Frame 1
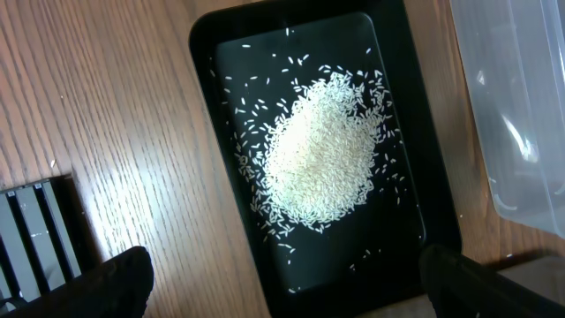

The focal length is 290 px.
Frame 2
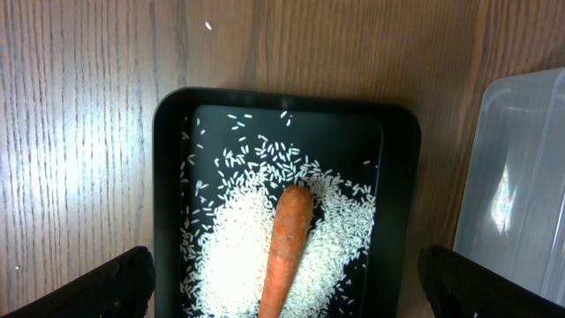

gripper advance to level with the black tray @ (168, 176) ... 4.2 inches.
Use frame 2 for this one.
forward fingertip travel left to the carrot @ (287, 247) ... 3.9 inches.
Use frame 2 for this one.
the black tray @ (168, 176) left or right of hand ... Left.
